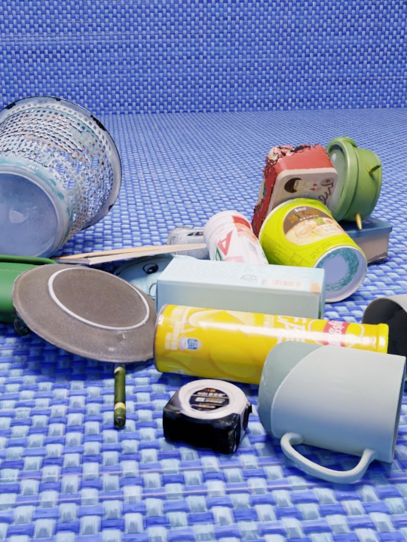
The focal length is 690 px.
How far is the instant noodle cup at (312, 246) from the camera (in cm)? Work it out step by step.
Edge pixels: (275, 207), (349, 296)
Actual span ≈ 14.9 cm
Span in the image = sqrt((349 - 275)^2 + (296 - 207)^2) = 116 px
Distance = focal length * actual span / span in the image = 690 * 14.9 / 116 = 88.6 cm
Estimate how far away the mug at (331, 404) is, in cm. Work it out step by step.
Edge pixels: (257, 412), (399, 412)
Actual span ≈ 11.3 cm
Span in the image = 399 - 257 = 142 px
Distance = focal length * actual span / span in the image = 690 * 11.3 / 142 = 54.9 cm
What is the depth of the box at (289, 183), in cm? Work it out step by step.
Edge pixels: (322, 146), (255, 233)
Actual span ≈ 15.5 cm
Span in the image = sqrt((322 - 255)^2 + (233 - 146)^2) = 110 px
Distance = focal length * actual span / span in the image = 690 * 15.5 / 110 = 97.2 cm
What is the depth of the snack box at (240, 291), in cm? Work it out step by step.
Edge pixels: (157, 283), (324, 292)
Actual span ≈ 17.8 cm
Span in the image = sqrt((324 - 157)^2 + (292 - 283)^2) = 167 px
Distance = focal length * actual span / span in the image = 690 * 17.8 / 167 = 73.5 cm
